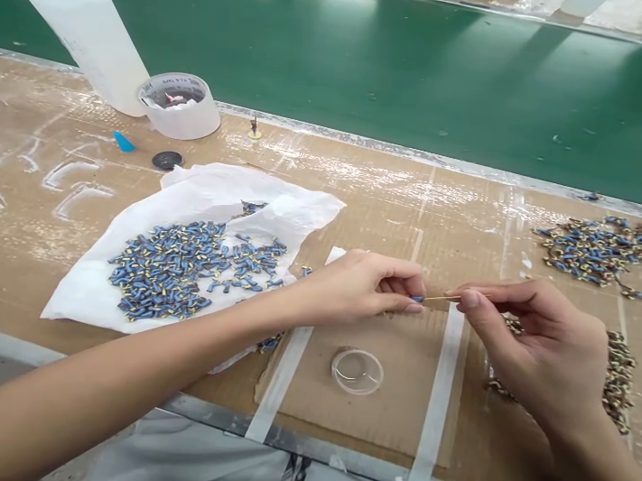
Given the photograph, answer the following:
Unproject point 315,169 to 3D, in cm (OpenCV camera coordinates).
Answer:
(-0.8, -11.7, 34.8)

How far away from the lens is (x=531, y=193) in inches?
14.95

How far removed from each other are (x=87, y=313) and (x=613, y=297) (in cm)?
52.0

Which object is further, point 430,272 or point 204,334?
point 430,272

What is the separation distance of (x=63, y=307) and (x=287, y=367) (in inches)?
7.91

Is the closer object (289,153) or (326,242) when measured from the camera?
(326,242)

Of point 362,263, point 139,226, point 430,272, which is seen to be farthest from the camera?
point 430,272

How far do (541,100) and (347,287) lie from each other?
0.61 meters

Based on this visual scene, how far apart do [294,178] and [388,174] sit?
12.2cm

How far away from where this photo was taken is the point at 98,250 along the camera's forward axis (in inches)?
10.17

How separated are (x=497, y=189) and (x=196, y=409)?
1.453 feet

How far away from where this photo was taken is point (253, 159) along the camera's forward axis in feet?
1.12

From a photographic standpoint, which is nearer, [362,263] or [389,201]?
[362,263]

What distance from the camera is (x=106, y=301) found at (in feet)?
0.80

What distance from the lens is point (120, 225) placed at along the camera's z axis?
267mm

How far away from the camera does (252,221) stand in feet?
0.95

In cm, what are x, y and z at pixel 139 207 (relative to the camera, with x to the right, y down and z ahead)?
(-18.1, -4.4, 27.2)

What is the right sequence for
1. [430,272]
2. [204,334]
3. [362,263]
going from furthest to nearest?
[430,272], [362,263], [204,334]

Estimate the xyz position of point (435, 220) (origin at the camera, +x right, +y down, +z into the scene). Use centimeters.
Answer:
(13.2, -3.2, 34.1)

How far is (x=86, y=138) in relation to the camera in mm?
326

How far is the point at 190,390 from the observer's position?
0.789 ft

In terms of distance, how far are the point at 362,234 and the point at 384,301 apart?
10.9cm

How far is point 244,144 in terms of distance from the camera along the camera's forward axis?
0.35 meters
